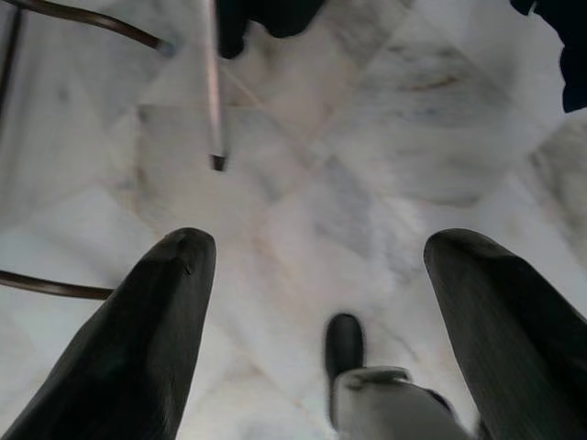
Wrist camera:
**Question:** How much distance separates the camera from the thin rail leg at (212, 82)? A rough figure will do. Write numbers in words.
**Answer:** fifty-five centimetres

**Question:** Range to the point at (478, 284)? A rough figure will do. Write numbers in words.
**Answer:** seven centimetres

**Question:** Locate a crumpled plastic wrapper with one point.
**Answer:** can't see any crumpled plastic wrapper

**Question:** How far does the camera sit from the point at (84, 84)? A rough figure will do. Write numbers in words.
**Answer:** seventy-seven centimetres

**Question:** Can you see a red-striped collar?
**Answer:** no

